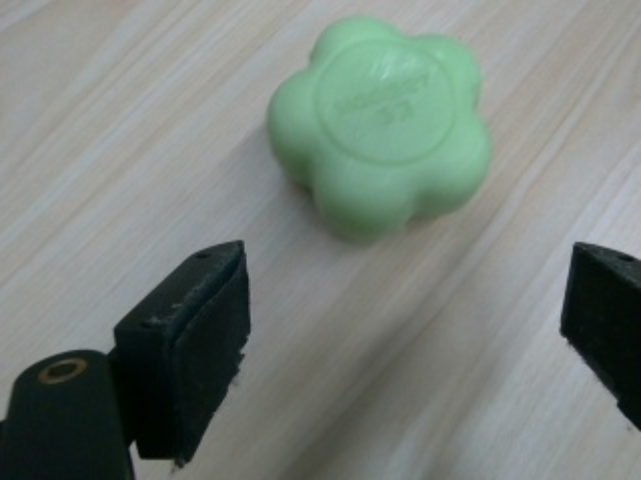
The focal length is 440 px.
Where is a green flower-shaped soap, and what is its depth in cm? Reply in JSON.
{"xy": [379, 135], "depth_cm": 11.3}
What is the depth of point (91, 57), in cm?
15.5
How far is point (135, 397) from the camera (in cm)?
6.5
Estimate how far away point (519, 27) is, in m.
0.17
